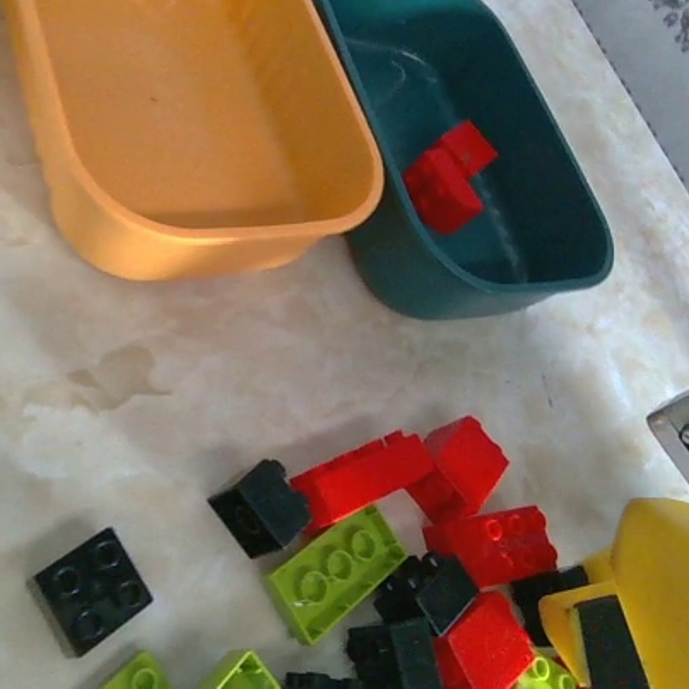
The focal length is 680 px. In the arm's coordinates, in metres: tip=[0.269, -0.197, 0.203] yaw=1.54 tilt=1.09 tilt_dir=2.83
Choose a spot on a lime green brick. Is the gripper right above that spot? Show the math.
Lime green brick: pixel (344, 565)
Going straight down, the gripper lands at: (22, 635)
Gap right in the picture: about 0.128 m
Gap up in the picture: about 0.034 m
Picture right, in the arm's axes = (cos(yaw), sin(yaw)) = (cos(1.54), sin(1.54)) = (0.031, 1.000)
Picture up, in the arm's axes = (-sin(yaw), cos(yaw)) = (-1.000, 0.031)
Move = gap right * picture right + gap up * picture up = 0.128 * (0.031, 1.000) + 0.034 * (-1.000, 0.031) = (-0.030, 0.129) m
Goal = tip + move = (0.269, -0.197) + (-0.030, 0.129) = (0.239, -0.068) m
Length of the move = sqrt((-0.030)^2 + 0.129^2) = 0.132 m
Lined up (within 0.02 m)? 0.132 >= 0.02, so no
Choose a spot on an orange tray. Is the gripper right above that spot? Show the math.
Orange tray: pixel (204, 137)
Going straight down, the gripper lands at: (22, 635)
Gap right in the picture: about 0.045 m
Gap up in the picture: about 0.253 m
Picture right, in the arm's axes = (cos(yaw), sin(yaw)) = (cos(1.54), sin(1.54)) = (0.031, 1.000)
Picture up, in the arm's axes = (-sin(yaw), cos(yaw)) = (-1.000, 0.031)
Move = gap right * picture right + gap up * picture up = 0.045 * (0.031, 1.000) + 0.253 * (-1.000, 0.031) = (-0.252, 0.053) m
Goal = tip + move = (0.269, -0.197) + (-0.252, 0.053) = (0.017, -0.144) m
Length of the move = sqrt((-0.252)^2 + 0.053^2) = 0.258 m
Lined up (within 0.02 m)? 0.258 >= 0.02, so no
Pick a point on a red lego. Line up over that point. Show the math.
Red lego: pixel (351, 482)
Going straight down, the gripper lands at: (22, 635)
Gap right in the picture: about 0.117 m
Gap up in the picture: about 0.063 m
Picture right, in the arm's axes = (cos(yaw), sin(yaw)) = (cos(1.54), sin(1.54)) = (0.031, 1.000)
Picture up, in the arm's axes = (-sin(yaw), cos(yaw)) = (-1.000, 0.031)
Move = gap right * picture right + gap up * picture up = 0.117 * (0.031, 1.000) + 0.063 * (-1.000, 0.031) = (-0.059, 0.119) m
Goal = tip + move = (0.269, -0.197) + (-0.059, 0.119) = (0.210, -0.078) m
Length of the move = sqrt((-0.059)^2 + 0.119^2) = 0.133 m
Lined up before moving (within 0.02 m)? 0.133 >= 0.02, so no
